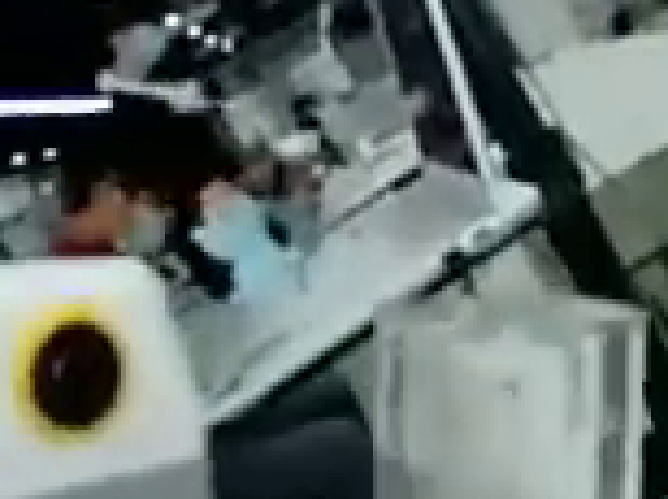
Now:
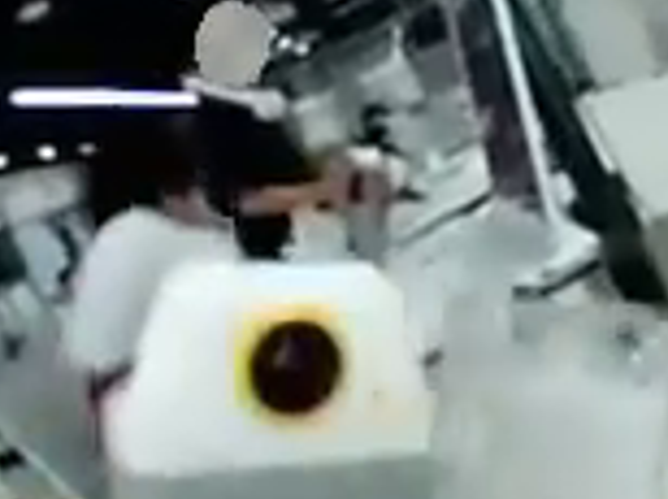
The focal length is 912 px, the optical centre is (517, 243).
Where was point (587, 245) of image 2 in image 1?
[526, 201]
